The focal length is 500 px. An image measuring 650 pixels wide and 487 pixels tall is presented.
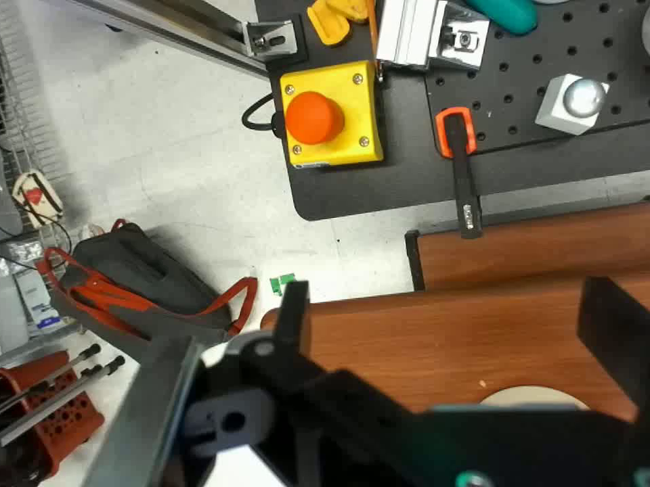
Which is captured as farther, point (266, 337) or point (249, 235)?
point (249, 235)

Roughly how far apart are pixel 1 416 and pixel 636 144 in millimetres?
1651

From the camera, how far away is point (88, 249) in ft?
4.20

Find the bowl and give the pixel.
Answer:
(533, 396)

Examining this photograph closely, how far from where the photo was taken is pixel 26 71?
151.7 cm

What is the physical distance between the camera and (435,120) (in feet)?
1.39

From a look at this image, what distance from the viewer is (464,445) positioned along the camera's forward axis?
0.08 metres

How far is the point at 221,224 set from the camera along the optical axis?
1.39 m

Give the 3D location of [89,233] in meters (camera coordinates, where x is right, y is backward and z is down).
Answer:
(-0.696, -1.533, -0.029)

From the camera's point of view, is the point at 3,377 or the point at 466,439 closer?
the point at 466,439

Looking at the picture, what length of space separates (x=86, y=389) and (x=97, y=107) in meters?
0.88

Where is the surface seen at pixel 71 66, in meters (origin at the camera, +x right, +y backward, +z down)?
(-0.714, -1.464, -0.502)

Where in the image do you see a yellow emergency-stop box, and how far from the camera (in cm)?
(334, 153), 42.2 cm

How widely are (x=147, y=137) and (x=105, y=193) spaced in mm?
224

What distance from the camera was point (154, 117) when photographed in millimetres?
1394

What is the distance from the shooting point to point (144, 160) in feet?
4.69

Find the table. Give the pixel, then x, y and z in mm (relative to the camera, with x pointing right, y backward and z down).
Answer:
(399, 345), at (65, -429, 89)

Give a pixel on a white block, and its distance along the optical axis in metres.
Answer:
(562,115), 0.351 metres

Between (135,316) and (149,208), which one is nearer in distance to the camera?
(135,316)

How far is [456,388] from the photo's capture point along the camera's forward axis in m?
0.42

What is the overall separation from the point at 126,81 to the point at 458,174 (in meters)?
1.25

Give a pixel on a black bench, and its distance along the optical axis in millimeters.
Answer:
(392, 182), 455 millimeters
